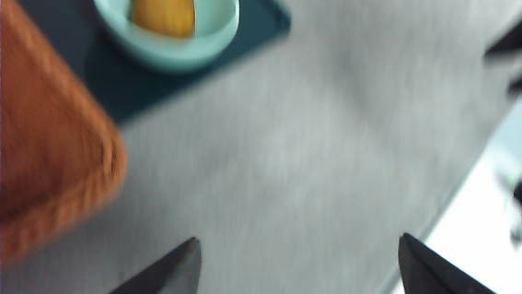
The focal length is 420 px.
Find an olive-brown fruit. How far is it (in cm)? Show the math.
Pixel: (164, 4)
Opposite edges: (132, 1), (193, 1)
Span in pixels = 193 − 132 = 61 px
Physical span ≈ 5.1 cm
Depth = focal length × physical span / span in pixels = 420 × 5.1 / 61 = 35.1 cm
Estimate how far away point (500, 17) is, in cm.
70.8
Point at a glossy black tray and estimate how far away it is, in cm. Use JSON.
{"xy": [262, 17], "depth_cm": 46.4}
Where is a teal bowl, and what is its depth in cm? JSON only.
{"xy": [218, 24], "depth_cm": 39.4}
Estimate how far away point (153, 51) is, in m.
0.34
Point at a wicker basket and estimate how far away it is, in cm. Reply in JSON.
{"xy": [47, 128], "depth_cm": 29.2}
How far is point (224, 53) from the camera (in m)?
0.42
